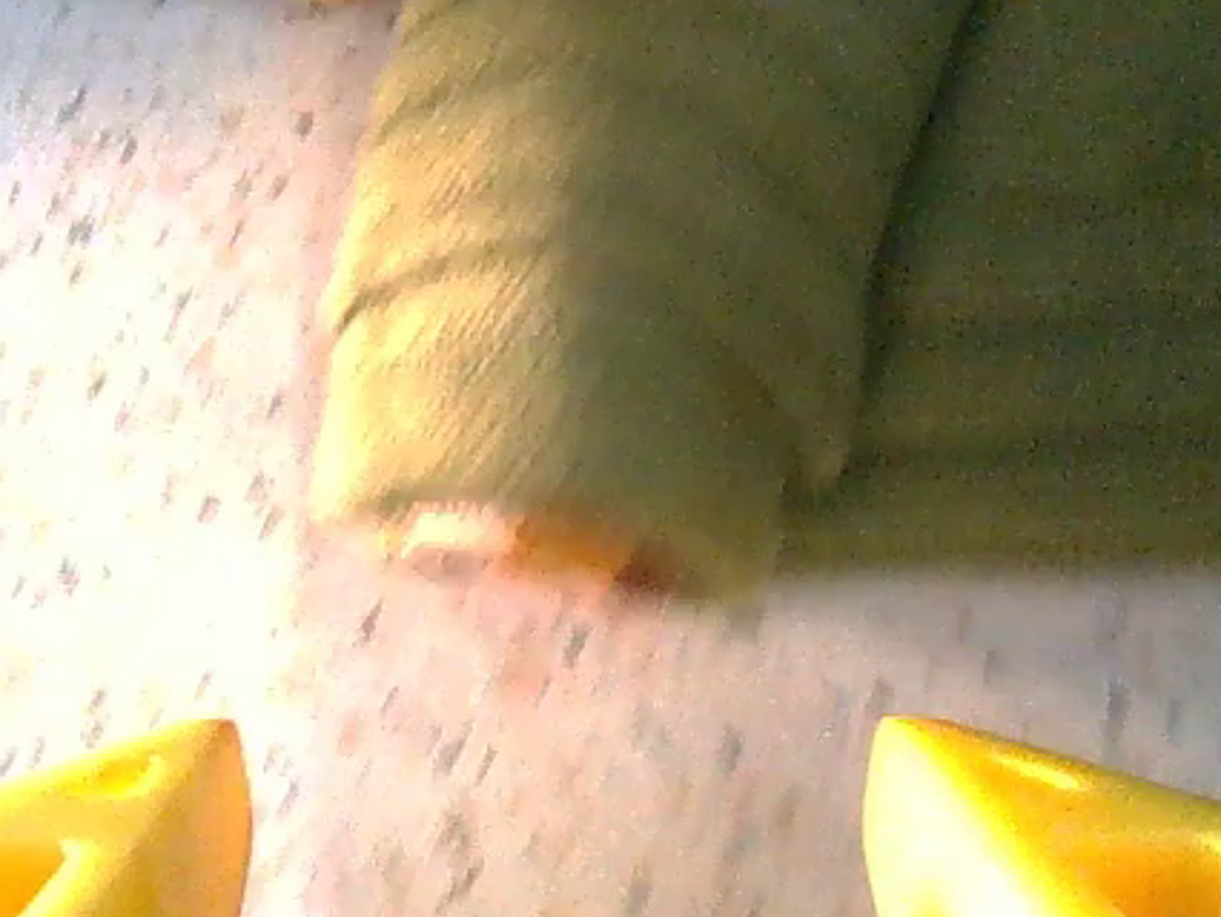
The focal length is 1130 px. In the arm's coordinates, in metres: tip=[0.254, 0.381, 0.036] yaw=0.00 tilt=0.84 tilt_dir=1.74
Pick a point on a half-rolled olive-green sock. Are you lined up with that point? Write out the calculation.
Half-rolled olive-green sock: pixel (597, 239)
Where the gripper would land if it went straight down: (604, 781)
Error right in the image ≈ 0.007 m
Error up in the image ≈ 0.041 m
Image right, in the arm's axes = (cos(yaw), sin(yaw)) = (cos(0.00), sin(0.00)) = (1.000, 0.000)
Image up, in the arm's axes = (-sin(yaw), cos(yaw)) = (0.000, 1.000)
Move = error right × image right + error up × image up = 0.007 × (1.000, 0.000) + 0.041 × (0.000, 1.000) = (0.007, 0.041) m
New position = tip + move = (0.254, 0.381) + (0.007, 0.041) = (0.261, 0.422) m
Length of the move = √(0.007² + 0.041²) = 0.042 m
Lined up (within 0.02 m)? 0.042 ≥ 0.02, so no
